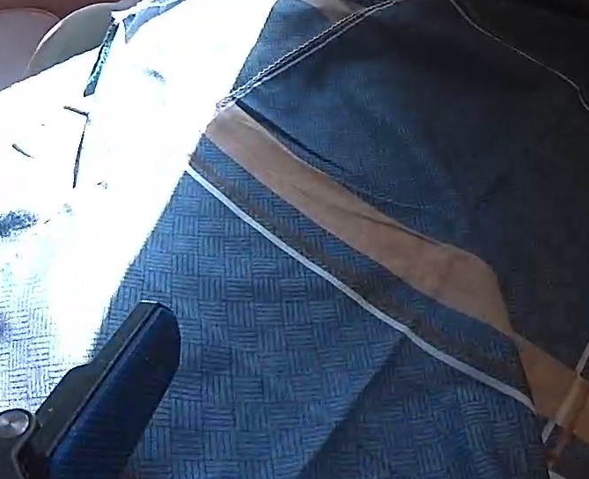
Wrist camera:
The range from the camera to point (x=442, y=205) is 25.3 cm.
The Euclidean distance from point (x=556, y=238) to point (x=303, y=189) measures 12.9 cm.
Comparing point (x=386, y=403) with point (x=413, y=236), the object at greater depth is point (x=413, y=236).
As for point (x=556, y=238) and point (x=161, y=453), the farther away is point (x=556, y=238).
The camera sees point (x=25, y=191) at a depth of 22.0 cm.
